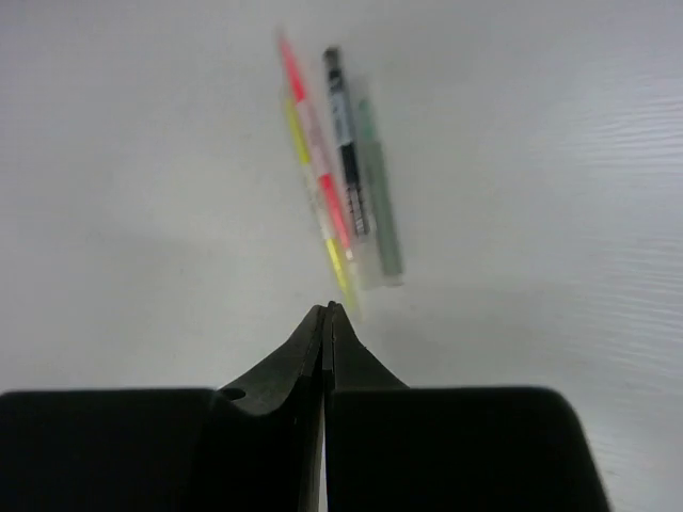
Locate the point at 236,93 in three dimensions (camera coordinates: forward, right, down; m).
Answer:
(0.286, -0.073, -0.113)

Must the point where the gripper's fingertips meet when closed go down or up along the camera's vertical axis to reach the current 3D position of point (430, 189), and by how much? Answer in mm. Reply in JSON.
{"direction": "up", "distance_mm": 57}

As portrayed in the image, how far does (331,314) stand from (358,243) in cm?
12.2

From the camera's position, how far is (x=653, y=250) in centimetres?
18.5

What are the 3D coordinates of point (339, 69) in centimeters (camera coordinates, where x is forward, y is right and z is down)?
(24.5, -0.2, -11.0)

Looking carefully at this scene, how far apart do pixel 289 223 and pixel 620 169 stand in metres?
0.182

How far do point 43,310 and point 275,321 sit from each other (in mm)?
289

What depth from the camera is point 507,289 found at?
0.703 feet

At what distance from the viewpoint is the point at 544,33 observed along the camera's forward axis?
19.9 cm

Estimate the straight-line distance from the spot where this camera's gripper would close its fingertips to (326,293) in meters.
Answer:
0.115

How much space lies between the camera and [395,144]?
237 millimetres

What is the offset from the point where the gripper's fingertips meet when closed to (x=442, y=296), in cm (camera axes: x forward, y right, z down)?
(8.1, 5.9, 0.1)

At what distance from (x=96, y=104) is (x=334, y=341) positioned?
0.361 meters

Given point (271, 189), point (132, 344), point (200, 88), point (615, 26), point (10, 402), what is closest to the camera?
point (10, 402)

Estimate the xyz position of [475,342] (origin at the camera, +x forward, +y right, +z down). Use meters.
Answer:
(0.223, 0.070, 0.045)

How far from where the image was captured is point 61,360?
1.339 ft

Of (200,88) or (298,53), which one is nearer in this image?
(298,53)

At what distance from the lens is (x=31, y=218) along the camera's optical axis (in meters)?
0.416

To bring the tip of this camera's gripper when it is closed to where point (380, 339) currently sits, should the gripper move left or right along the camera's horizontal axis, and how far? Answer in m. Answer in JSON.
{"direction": "right", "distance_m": 0.027}

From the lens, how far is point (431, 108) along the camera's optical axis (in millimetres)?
226

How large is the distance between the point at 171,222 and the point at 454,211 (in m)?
0.215

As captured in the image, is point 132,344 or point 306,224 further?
point 132,344

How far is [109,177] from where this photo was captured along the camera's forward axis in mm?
355

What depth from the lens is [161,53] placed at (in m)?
0.317

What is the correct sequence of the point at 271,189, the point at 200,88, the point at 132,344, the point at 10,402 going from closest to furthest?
the point at 10,402 → the point at 271,189 → the point at 200,88 → the point at 132,344

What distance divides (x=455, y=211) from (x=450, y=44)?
88 millimetres

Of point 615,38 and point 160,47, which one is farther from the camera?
point 160,47
